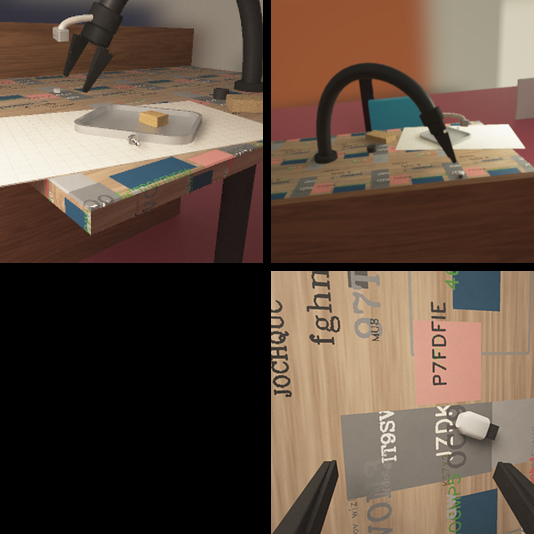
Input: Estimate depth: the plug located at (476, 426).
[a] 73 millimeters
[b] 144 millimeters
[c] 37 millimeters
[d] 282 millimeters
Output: [b]
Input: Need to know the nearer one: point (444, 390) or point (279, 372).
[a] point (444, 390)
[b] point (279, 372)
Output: [b]
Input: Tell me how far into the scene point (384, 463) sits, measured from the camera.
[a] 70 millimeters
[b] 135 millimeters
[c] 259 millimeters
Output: [b]
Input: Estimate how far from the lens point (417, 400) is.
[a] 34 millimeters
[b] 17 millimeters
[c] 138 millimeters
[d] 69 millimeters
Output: [c]
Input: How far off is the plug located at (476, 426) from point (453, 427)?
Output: 16 millimeters
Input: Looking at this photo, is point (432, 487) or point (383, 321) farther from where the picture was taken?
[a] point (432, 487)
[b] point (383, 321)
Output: [a]
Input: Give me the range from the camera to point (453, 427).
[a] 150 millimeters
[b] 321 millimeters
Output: [a]
